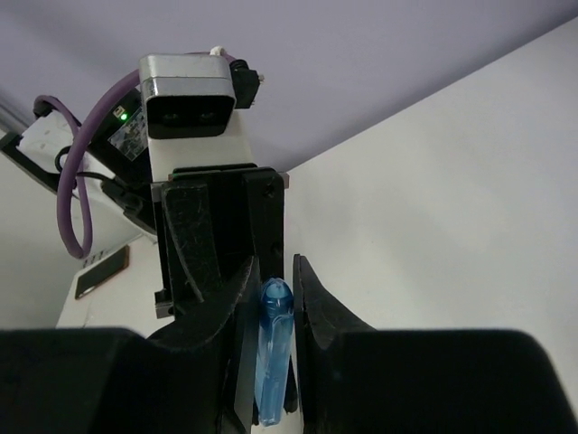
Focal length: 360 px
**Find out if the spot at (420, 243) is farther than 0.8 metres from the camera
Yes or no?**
No

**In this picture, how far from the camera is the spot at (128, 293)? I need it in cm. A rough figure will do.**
Approximately 72 centimetres.

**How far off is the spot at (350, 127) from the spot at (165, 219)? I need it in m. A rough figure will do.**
That's roughly 0.59 metres.

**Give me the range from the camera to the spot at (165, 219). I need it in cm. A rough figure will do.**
19 centimetres from the camera.

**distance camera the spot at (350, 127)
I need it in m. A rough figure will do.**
The camera is 0.72 metres from the spot at (350, 127).

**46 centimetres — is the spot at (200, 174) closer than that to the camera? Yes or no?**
Yes

